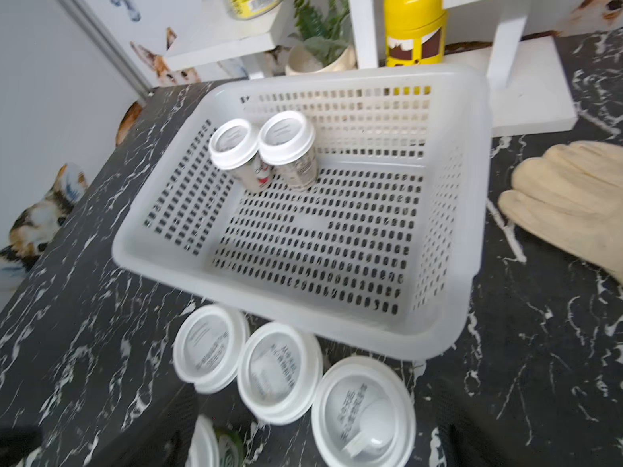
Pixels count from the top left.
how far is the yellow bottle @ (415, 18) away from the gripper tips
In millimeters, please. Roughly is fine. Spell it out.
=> Three hundred seventy millimetres.
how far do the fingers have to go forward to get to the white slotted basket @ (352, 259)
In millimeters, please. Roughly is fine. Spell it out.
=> Two hundred eight millimetres.
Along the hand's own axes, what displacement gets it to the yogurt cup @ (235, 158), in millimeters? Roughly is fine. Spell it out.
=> Left one hundred two millimetres, up twenty-five millimetres, forward two hundred seventy-nine millimetres.
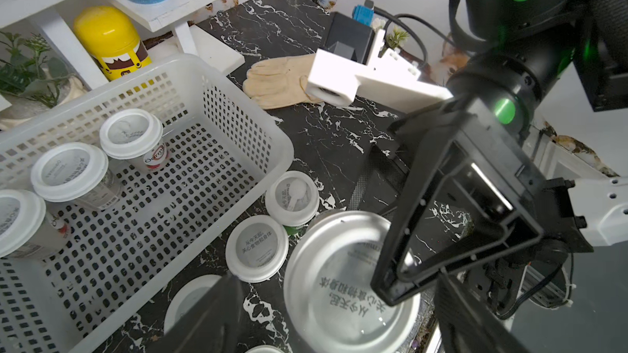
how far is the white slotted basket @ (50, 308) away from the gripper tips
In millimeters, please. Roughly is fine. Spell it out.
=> Four hundred twelve millimetres.
